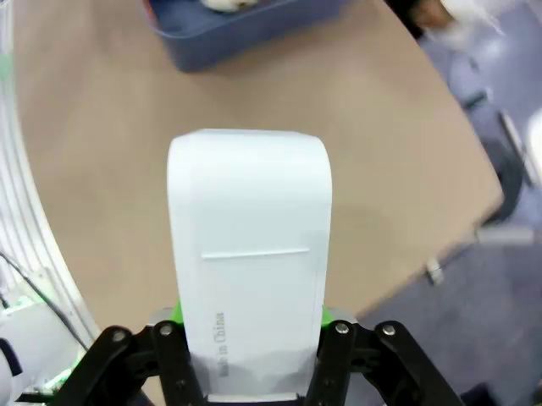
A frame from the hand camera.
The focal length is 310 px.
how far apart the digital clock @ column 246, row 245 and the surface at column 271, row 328 3.1 cm
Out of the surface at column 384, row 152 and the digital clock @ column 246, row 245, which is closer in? The digital clock @ column 246, row 245
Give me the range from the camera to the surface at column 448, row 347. 106.8 cm
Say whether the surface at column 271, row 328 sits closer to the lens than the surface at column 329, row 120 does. Yes
